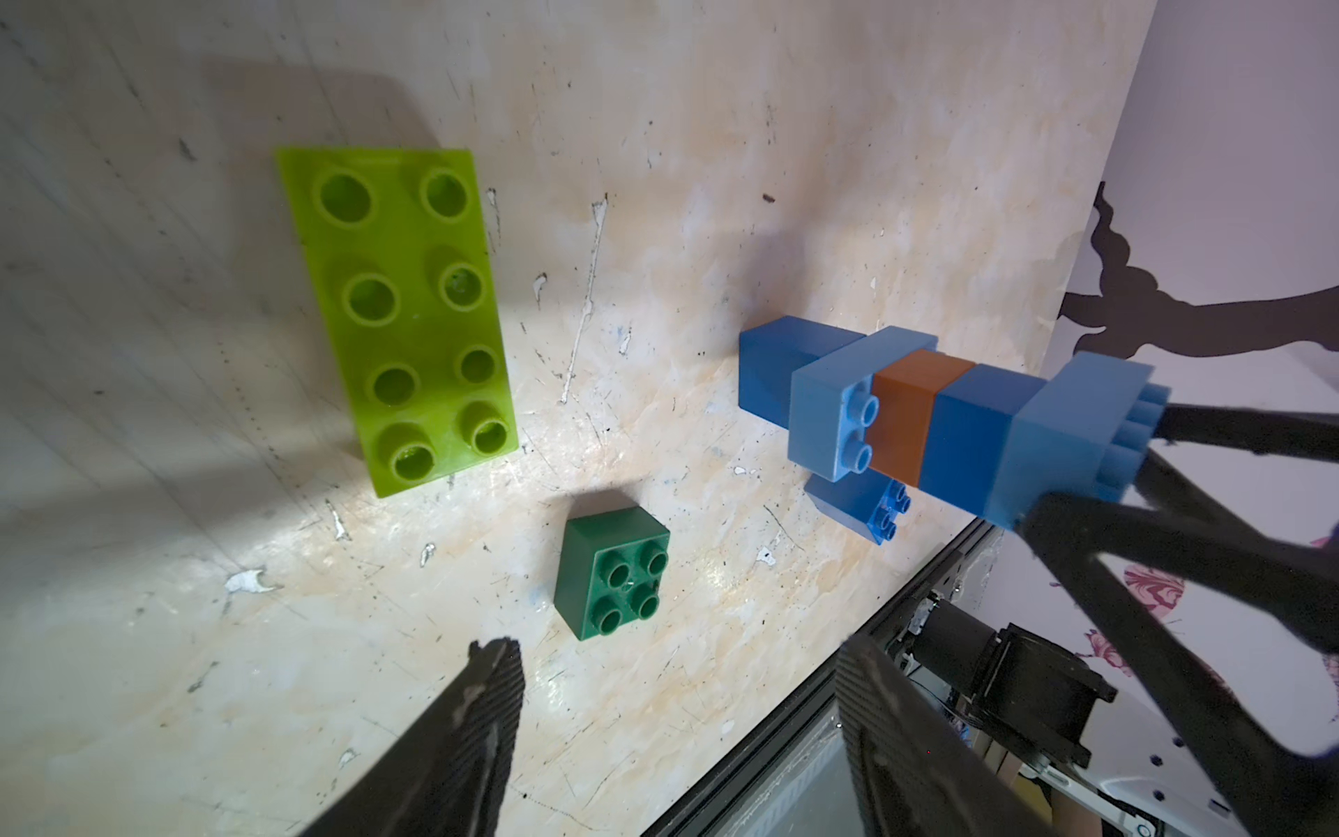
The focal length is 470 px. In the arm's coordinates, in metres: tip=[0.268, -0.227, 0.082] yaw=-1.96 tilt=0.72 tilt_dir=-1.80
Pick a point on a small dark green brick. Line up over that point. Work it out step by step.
Small dark green brick: pixel (614, 573)
Going straight down, the gripper lands at: (525, 509)
Offset right in the image ~ 0.019 m
Offset up in the image ~ -0.022 m
Image right, in the arm's axes = (cos(yaw), sin(yaw)) = (cos(-1.96), sin(-1.96)) = (-0.379, -0.925)
Image up, in the arm's axes = (-sin(yaw), cos(yaw)) = (0.925, -0.379)
Move = offset right * image right + offset up * image up = 0.019 * (-0.379, -0.925) + (-0.022) * (0.925, -0.379) = (-0.028, -0.009) m
Goal = tip + move = (0.268, -0.227) + (-0.028, -0.009) = (0.240, -0.236) m
Distance to move = sqrt((-0.028)**2 + (-0.009)**2) = 0.029 m
Lined up to begin with (within 0.02 m)? 0.029 >= 0.02, so no
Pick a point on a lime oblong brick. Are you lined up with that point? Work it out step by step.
Lime oblong brick: pixel (403, 312)
Going straight down, the gripper lands at: (525, 509)
Offset right in the image ~ -0.027 m
Offset up in the image ~ 0.064 m
Image right, in the arm's axes = (cos(yaw), sin(yaw)) = (cos(-1.96), sin(-1.96)) = (-0.379, -0.925)
Image up, in the arm's axes = (-sin(yaw), cos(yaw)) = (0.925, -0.379)
Move = offset right * image right + offset up * image up = -0.027 * (-0.379, -0.925) + 0.064 * (0.925, -0.379) = (0.069, 0.001) m
Goal = tip + move = (0.268, -0.227) + (0.069, 0.001) = (0.337, -0.226) m
Distance to move = sqrt(0.069**2 + 0.001**2) = 0.069 m
Lined up (within 0.02 m)? 0.069 >= 0.02, so no
